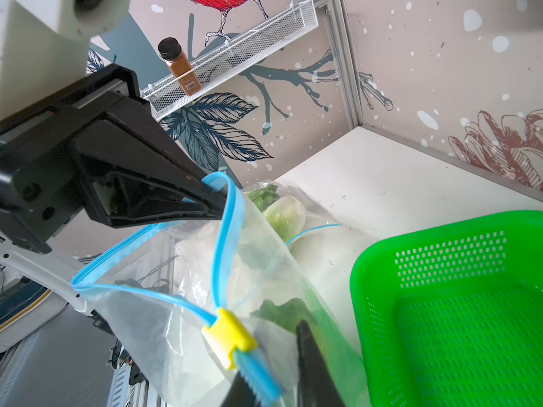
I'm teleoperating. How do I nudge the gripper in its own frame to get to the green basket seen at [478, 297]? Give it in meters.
right 0.276 m, down 0.167 m, forward 0.169 m
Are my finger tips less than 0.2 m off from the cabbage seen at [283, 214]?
no
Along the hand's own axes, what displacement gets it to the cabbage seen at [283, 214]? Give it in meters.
right 0.006 m, down 0.152 m, forward 0.362 m
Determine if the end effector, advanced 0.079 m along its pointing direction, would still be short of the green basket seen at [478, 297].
yes
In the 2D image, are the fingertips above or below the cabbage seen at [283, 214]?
below
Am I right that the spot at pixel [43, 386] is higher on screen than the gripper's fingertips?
no
